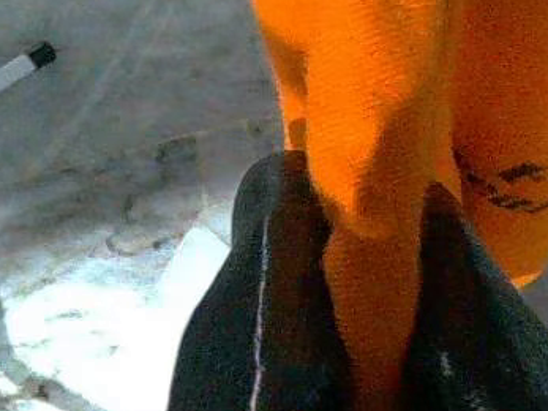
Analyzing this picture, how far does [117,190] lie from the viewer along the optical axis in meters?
0.762

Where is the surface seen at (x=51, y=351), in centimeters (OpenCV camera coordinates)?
(-25.7, 16.8, 76.4)

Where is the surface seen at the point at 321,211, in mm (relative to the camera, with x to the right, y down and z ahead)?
(5, 1, 67)

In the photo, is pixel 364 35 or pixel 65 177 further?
pixel 65 177

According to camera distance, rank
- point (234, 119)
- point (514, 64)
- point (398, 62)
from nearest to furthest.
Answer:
1. point (398, 62)
2. point (514, 64)
3. point (234, 119)

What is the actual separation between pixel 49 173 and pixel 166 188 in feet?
0.503

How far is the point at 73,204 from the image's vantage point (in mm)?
773

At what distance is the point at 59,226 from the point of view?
0.775m

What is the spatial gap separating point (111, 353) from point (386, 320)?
73.1 cm

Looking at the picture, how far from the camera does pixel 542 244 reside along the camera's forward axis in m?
0.132

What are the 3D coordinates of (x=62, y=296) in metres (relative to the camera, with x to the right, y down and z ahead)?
(-0.246, 0.105, 0.767)

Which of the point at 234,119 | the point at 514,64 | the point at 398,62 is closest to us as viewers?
the point at 398,62

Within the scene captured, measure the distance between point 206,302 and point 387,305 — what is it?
0.018 meters

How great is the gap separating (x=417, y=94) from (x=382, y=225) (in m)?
0.013

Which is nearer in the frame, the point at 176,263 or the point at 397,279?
the point at 397,279

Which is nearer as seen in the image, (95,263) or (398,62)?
(398,62)

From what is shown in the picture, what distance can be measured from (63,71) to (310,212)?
79.5 centimetres

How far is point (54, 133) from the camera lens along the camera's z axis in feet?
2.593

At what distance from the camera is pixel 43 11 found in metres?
0.812

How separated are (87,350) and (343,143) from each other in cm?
74.5

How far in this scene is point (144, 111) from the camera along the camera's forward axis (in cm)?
76.4

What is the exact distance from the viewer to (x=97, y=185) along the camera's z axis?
768 mm

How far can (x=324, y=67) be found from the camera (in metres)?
0.063
